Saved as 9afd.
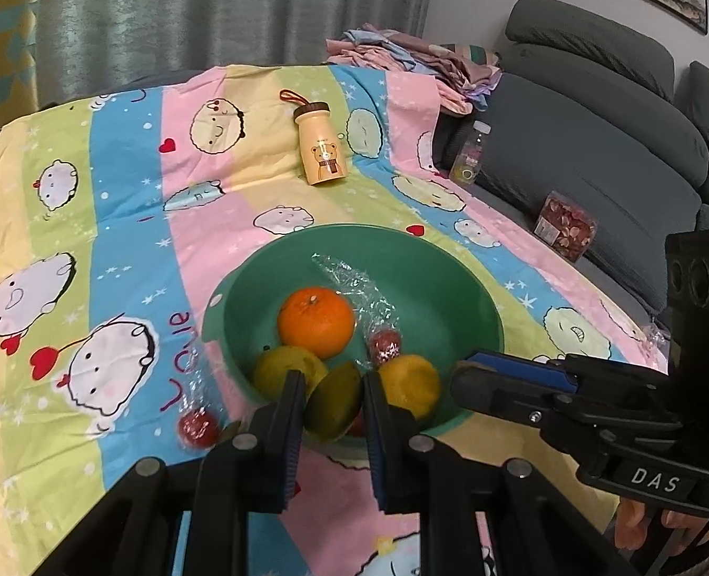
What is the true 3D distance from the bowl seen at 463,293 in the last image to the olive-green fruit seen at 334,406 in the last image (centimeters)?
20 cm.
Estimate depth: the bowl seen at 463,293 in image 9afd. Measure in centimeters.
27 cm.
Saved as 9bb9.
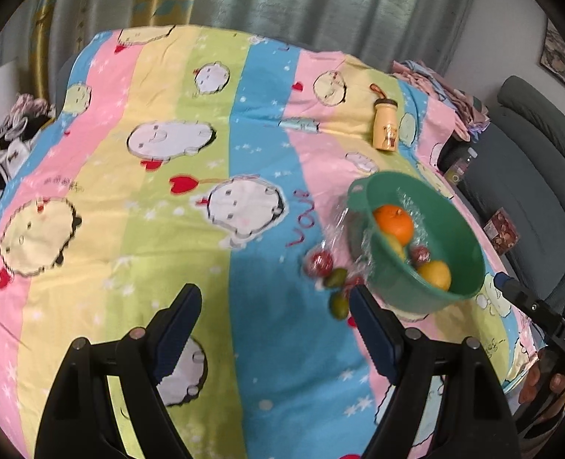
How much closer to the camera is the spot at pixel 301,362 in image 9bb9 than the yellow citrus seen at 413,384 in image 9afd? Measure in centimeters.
4 cm.
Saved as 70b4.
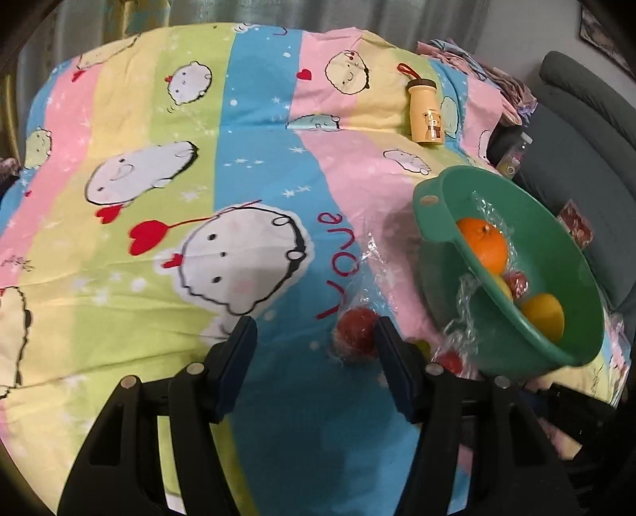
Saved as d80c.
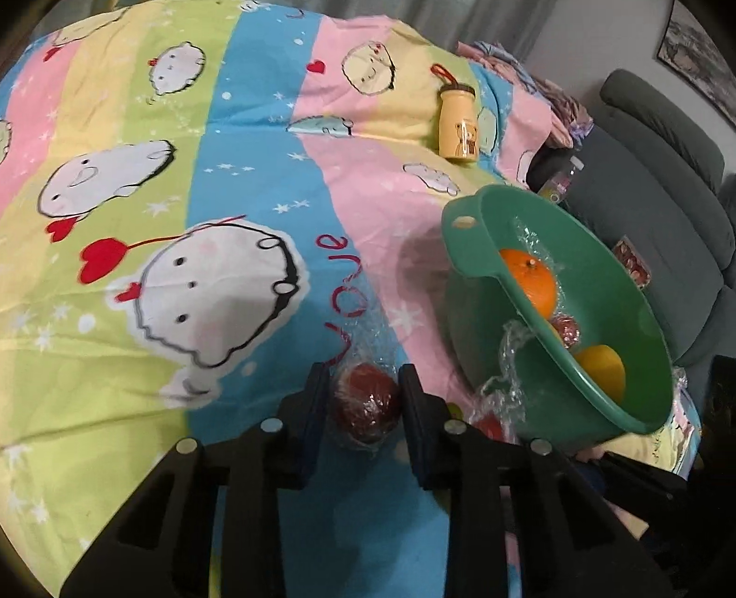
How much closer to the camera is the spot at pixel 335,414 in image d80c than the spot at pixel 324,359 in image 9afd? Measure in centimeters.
16 cm.
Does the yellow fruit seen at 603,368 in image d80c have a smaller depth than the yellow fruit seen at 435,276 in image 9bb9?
Yes.
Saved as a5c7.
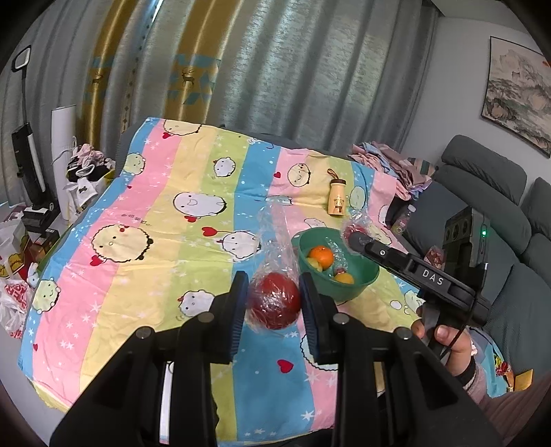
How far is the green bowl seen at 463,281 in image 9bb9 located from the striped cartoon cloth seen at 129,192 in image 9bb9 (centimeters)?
46 cm.
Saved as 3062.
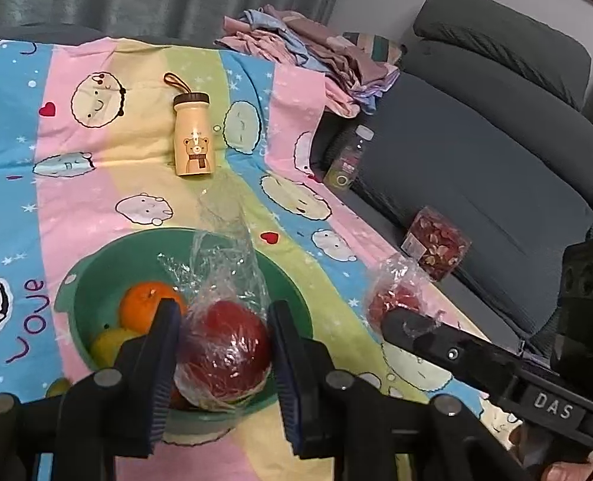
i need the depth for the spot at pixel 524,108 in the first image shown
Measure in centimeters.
65 cm.
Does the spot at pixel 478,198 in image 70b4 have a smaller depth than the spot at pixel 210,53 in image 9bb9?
Yes.
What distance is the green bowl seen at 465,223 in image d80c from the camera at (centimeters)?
13 cm.
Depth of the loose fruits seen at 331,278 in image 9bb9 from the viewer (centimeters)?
23 cm.
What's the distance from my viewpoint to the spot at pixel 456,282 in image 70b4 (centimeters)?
12 cm.
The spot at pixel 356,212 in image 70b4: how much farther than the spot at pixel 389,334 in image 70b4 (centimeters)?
13 cm.
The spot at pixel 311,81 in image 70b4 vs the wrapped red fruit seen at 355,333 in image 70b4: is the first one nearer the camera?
No.
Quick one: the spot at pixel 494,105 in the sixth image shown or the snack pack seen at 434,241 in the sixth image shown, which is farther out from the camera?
The spot at pixel 494,105 in the sixth image shown.
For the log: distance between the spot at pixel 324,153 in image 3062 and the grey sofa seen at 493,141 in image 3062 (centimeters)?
45 cm.
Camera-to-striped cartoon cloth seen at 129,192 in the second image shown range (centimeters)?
25 cm.
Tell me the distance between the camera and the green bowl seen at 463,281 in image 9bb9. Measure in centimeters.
23 cm.
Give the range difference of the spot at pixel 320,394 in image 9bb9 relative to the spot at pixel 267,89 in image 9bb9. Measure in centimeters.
-29 cm.
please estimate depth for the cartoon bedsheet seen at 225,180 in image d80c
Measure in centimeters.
21 cm.
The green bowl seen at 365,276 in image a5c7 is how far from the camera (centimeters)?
49 cm.
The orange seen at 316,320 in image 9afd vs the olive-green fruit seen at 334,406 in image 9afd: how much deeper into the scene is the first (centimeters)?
14 cm.
